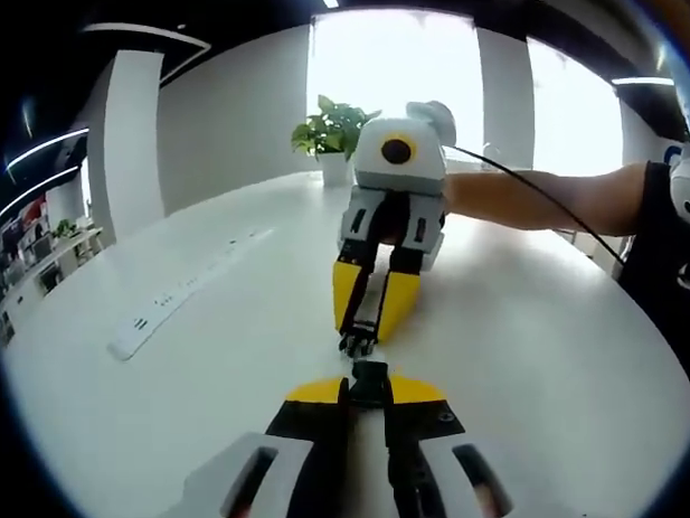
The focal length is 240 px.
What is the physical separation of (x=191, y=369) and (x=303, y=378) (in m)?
0.084

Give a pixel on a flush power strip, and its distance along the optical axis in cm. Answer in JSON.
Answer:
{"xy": [181, 294], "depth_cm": 21.9}

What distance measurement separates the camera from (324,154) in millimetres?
833

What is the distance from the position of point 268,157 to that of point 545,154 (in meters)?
2.761

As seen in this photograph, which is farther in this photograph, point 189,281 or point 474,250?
point 474,250

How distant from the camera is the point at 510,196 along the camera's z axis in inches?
9.56

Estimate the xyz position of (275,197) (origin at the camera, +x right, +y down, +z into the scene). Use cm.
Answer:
(-22.0, -19.4, 71.3)

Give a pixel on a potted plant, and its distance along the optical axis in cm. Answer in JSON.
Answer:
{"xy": [332, 132], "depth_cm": 76.4}

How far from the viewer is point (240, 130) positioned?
1.971 meters

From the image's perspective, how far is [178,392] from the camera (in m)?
0.110

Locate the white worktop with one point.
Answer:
(159, 389)

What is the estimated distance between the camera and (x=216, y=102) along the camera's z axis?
1.818 metres

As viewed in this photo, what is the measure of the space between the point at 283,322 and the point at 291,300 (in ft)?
0.101

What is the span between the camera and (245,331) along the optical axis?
16.9 centimetres

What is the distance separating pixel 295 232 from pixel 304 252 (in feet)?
0.298

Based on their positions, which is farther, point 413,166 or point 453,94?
point 453,94

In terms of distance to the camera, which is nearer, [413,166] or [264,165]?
[413,166]

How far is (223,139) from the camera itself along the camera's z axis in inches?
78.41

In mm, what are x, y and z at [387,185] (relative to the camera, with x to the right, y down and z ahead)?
(35, -63, 193)

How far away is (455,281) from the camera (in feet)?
0.727
